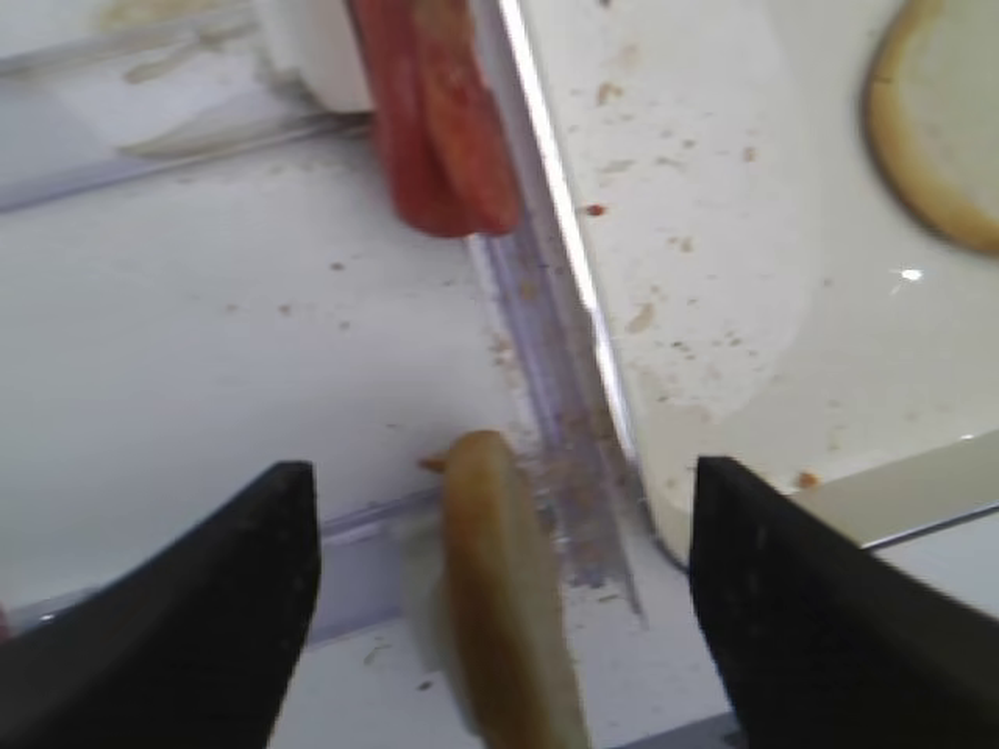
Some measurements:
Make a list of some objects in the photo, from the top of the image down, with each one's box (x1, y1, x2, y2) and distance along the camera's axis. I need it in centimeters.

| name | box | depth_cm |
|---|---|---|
| white tray | [528, 0, 999, 556] | 22.3 |
| red sausage | [351, 0, 476, 237] | 16.1 |
| red sausage | [412, 0, 521, 234] | 13.9 |
| white tray | [0, 5, 637, 609] | 20.2 |
| clear plastic strip | [6, 492, 439, 646] | 22.4 |

